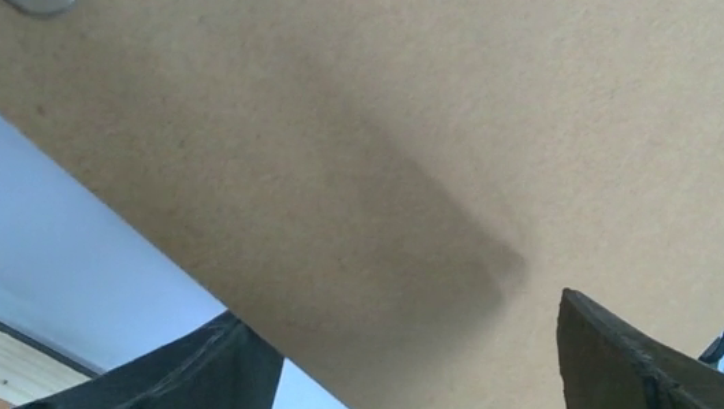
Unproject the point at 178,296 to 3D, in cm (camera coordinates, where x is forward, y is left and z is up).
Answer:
(19.9, 5.9, -3.0)

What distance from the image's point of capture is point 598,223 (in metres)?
0.16

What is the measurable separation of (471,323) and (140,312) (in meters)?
0.11

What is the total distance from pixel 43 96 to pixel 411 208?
0.07 metres

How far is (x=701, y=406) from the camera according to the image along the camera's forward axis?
7.3 centimetres

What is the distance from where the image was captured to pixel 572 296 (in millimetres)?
133

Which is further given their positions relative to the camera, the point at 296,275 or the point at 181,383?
the point at 296,275

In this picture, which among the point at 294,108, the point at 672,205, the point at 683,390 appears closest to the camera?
the point at 683,390

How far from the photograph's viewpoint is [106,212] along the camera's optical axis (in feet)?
0.61

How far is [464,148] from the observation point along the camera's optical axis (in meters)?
0.13

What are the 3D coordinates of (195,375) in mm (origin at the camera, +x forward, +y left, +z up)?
(93, 25, -26)

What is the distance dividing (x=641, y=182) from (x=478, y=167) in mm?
63

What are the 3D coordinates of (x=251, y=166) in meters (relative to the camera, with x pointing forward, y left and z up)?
(0.108, 0.019, 0.007)

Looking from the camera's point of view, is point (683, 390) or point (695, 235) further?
point (695, 235)

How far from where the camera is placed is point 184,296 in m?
0.20

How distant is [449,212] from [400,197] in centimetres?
1.5

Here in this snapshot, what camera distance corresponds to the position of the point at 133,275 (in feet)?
0.62

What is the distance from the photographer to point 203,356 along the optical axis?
3.92 inches

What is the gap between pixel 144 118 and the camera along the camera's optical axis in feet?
0.31

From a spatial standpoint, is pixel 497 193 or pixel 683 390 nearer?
pixel 683 390

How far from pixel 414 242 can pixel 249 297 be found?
0.126 ft

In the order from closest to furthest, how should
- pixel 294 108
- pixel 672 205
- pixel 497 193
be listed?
pixel 294 108 → pixel 497 193 → pixel 672 205

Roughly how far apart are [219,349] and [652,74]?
124 millimetres
